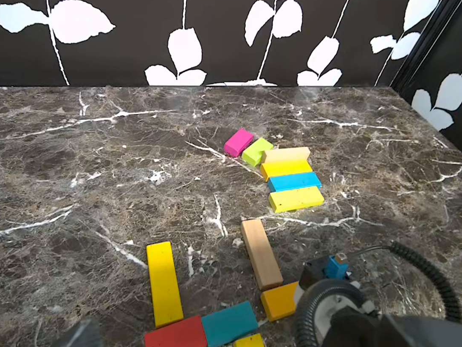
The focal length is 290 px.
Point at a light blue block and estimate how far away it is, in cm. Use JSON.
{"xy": [226, 325], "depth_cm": 31.0}
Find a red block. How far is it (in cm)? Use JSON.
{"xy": [178, 339], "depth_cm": 29.2}
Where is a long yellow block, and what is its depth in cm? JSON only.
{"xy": [249, 345], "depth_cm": 30.4}
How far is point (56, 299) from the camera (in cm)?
30.9
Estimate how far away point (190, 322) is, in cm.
30.4
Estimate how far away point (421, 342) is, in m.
0.077
